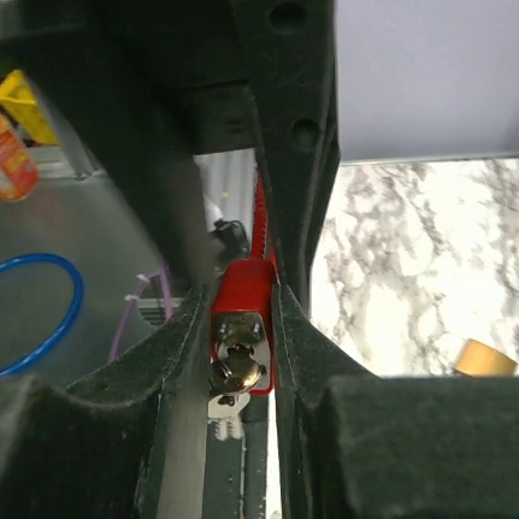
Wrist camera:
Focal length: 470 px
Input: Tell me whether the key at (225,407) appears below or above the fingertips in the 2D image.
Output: below
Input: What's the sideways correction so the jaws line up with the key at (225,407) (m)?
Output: left 0.006 m
